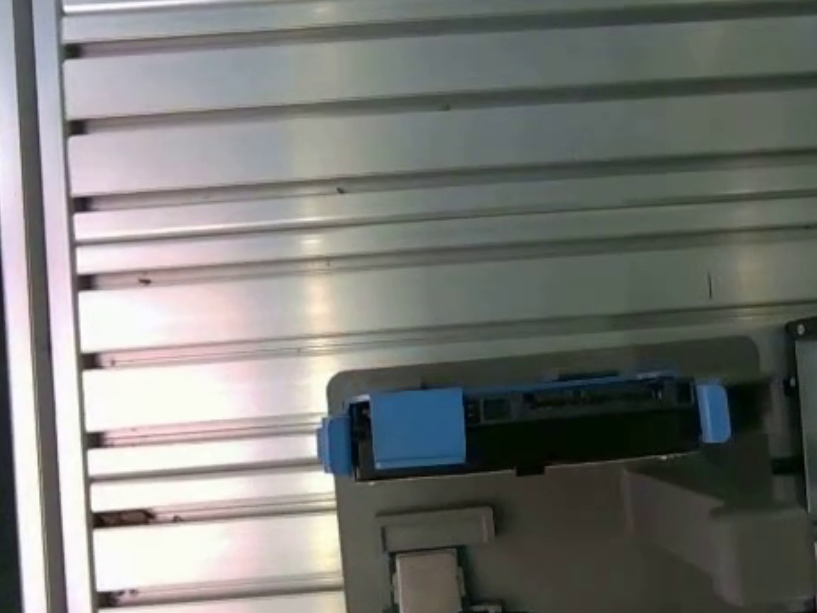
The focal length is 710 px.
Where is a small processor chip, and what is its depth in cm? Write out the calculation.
Pixel: (425, 585)
Endpoints: (393, 590), (462, 583)
Size in the image = √((462 - 393)² + (590 - 583)²) = 69 px
Physical size ≈ 3.3 cm
Depth = focal length × physical size / size in the image = 710 × 3.3 / 69 = 34.0 cm
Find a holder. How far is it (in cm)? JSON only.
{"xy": [595, 551], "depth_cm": 35.0}
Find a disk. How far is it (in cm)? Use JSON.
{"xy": [524, 431], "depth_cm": 20.4}
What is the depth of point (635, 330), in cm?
36.3
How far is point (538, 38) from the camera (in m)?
0.367
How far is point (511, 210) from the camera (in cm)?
36.5
